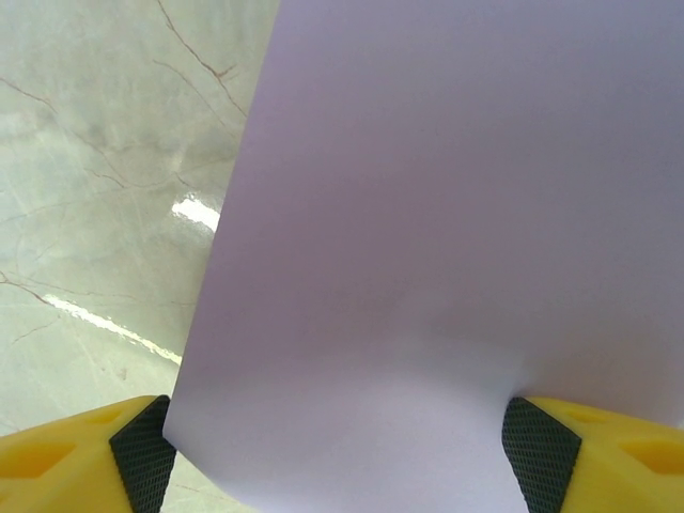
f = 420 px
At which pixel can you see the tabletop, and how far away, in inches? Write 'null' for anything that's not in the picture.
=> (96,160), 3.5 in
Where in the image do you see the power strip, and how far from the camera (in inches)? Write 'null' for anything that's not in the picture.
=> null
